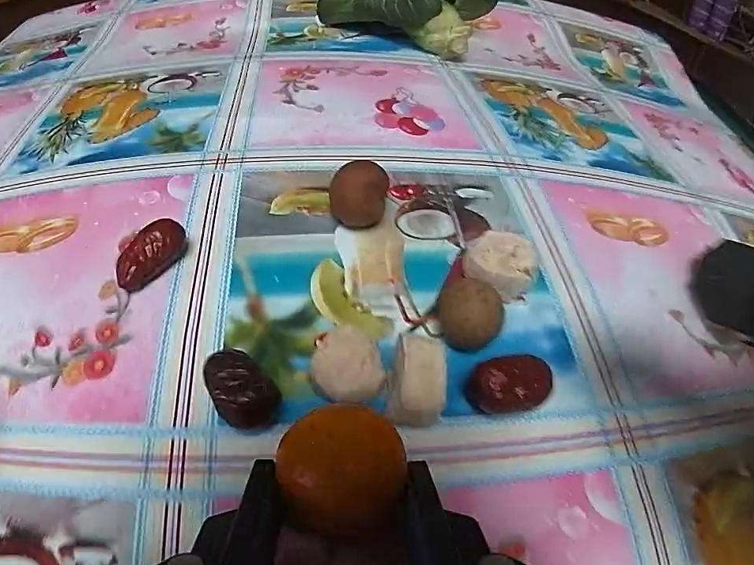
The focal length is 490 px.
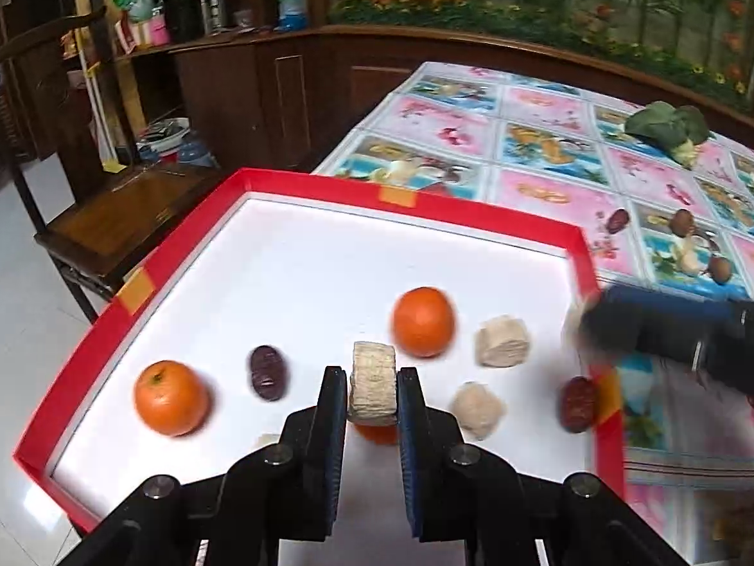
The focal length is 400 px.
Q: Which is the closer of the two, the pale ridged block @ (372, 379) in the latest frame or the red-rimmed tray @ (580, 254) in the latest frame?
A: the pale ridged block
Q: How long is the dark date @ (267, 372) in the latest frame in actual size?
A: around 2.7 cm
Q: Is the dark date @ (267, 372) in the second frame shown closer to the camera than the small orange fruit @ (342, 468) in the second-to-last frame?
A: no
